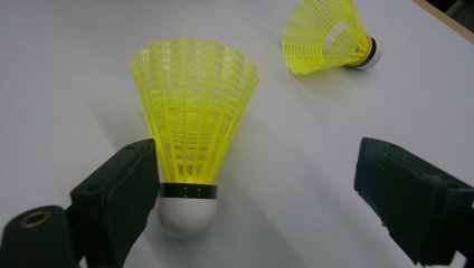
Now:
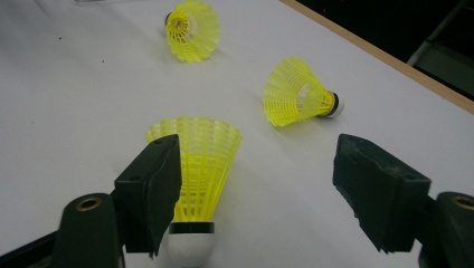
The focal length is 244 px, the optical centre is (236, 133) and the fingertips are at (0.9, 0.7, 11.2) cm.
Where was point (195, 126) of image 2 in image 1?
[197, 54]
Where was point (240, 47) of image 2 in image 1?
out of view
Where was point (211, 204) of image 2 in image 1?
[214, 163]
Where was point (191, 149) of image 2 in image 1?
[191, 85]
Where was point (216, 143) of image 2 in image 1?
[225, 81]
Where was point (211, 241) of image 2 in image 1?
[212, 209]
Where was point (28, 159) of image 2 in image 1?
out of view
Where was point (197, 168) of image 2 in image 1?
[197, 113]
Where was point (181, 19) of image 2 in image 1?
out of view
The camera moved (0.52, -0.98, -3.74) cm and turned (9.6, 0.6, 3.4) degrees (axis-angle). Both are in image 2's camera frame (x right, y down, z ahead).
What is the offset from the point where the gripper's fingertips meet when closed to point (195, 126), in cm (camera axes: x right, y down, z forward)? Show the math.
Same point in image 1: (197, 54)
Lens distortion: small
Without the rotation = (197, 54) rotated by (-9.6, -0.6, -3.4) degrees = (193, 100)
Disparity in y = 100 - 126 = -26 px
Pixels from centre = 100 - 133 = -33 px
Depth = (focal length × move down - pixels from centre × move ahead) / disparity = (244 × (-0.98) - (-33) × (-3.74)) / (-26) = (-239.12 - 123.42) / (-26) = -362.54 / (-26) = 13.9 cm
Right of the camera = (x - centre x) × depth / focal length = (195 - 236) × 13.9 / 244 = -2.3 cm
Down from the camera = (y - centre y) × depth / focal length = (126 - 133) × 13.9 / 244 = -0.4 cm
Offset = (right, down, depth) - fingertips = (-2.3, -0.4, 13.9) - (0.9, 0.7, 11.2) = (-3.2, -1.1, 2.7) cm
Between the fingers? no
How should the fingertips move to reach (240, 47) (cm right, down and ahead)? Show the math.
Same point in image 1: out of view, so can't triangulate
Depth by eye ≈ 32.5 cm
Right of the camera ≈ 0.6 cm
Down from the camera ≈ -11.6 cm
Offset = (right, down, depth) - fingertips = (0.6, -11.6, 32.5) - (0.9, 0.7, 11.2) = (-0.3, -12.3, 21.3) cm
Between the fingers? no
